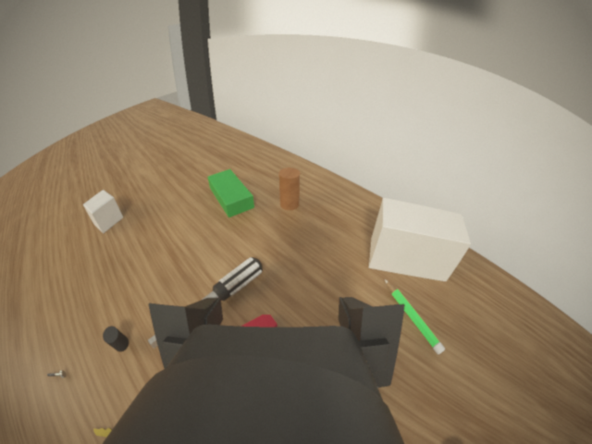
<question>The bolt located at (60, 374) — depth?</question>
<answer>13.1 centimetres or so.</answer>
<question>From the camera's point of view, which is nearer: the block located at (417, 240) or point (531, 249)?</question>
<answer>That's the block located at (417, 240).</answer>
<question>Using depth, how far is the pencil located at (416, 319) from the screwdriver located at (230, 283)?</question>
<answer>16.1 centimetres or so.</answer>
<question>point (117, 217) further from lens than the screwdriver located at (230, 283)
Return a boolean.</question>
<answer>True</answer>
<question>How far away from the viewer does point (349, 277) sit?</question>
<answer>23.5 centimetres, roughly.</answer>
<question>Is the pencil located at (416, 319) more distant from the camera than 10 centimetres? Return a boolean.</question>
<answer>True</answer>
<question>how far is the cylinder located at (289, 188) from the cap located at (116, 339) in real life</question>
<answer>roughly 22.9 centimetres</answer>
<question>Compute the depth of the cylinder located at (289, 188) in camera coordinates.</question>
<answer>Close to 28.4 centimetres.</answer>
